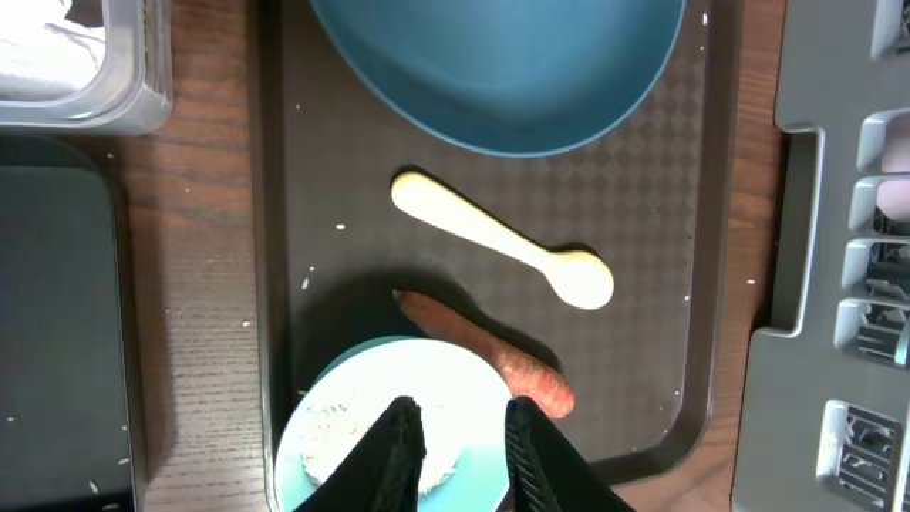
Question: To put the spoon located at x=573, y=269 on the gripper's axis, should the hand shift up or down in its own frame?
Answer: Down.

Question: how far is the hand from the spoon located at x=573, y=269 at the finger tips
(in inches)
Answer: 8.1 in.

